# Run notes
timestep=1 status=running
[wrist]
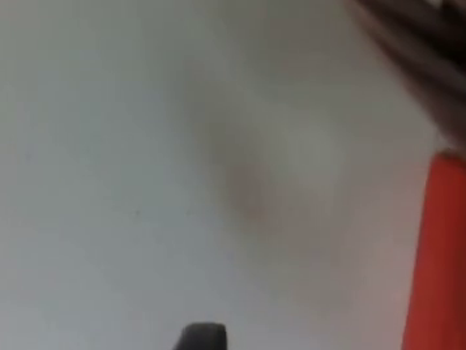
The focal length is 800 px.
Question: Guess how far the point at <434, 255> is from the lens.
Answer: 150 millimetres.

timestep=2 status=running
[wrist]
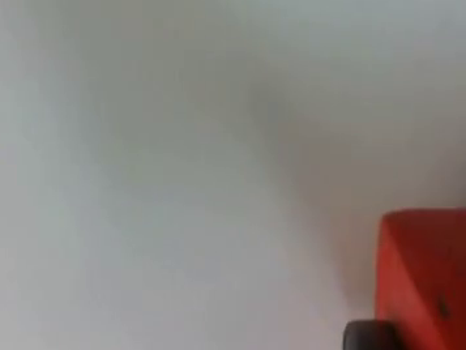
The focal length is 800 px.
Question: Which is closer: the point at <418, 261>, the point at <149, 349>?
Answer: The point at <418, 261>.

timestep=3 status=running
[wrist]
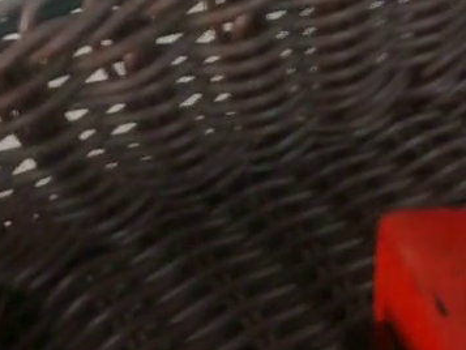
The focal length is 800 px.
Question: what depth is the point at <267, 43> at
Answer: 169 millimetres.

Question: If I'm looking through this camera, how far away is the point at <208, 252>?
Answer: 187 millimetres.

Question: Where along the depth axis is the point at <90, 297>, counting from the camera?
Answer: 182 millimetres.

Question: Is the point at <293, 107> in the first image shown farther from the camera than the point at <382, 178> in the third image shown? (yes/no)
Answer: No.

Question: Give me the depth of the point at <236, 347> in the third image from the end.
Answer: 164 millimetres.

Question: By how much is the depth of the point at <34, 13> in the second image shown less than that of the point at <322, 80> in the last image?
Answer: 66 millimetres.

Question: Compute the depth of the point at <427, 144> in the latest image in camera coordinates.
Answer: 198 millimetres.

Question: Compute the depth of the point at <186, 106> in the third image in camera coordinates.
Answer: 173 millimetres.

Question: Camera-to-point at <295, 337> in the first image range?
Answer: 164 millimetres.

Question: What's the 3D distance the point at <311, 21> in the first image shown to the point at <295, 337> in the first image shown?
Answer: 64 millimetres.

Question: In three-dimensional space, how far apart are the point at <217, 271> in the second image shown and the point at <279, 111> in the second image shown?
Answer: 30 millimetres.

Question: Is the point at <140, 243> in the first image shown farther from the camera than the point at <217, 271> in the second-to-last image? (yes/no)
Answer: Yes.

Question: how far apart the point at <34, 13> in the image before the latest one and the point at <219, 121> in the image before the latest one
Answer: 32 millimetres.

